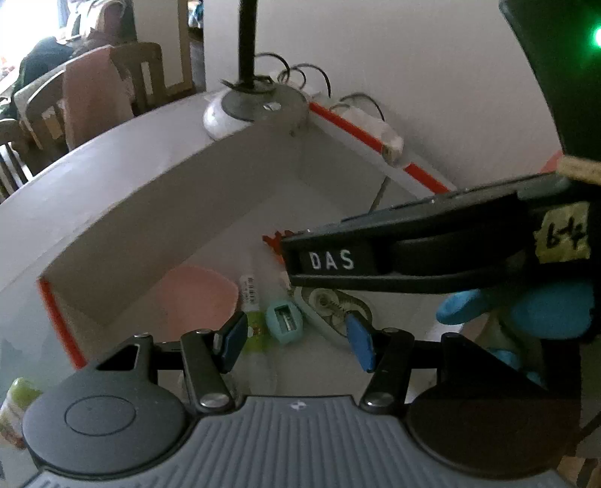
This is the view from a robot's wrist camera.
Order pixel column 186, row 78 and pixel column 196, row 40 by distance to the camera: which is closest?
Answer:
Pixel column 186, row 78 is closer to the camera.
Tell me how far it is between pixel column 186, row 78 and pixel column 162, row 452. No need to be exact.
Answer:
2136 millimetres
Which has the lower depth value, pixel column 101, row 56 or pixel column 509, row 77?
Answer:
Pixel column 509, row 77, by the look of it.
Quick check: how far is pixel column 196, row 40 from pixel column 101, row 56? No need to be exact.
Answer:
That's roughly 2410 millimetres.
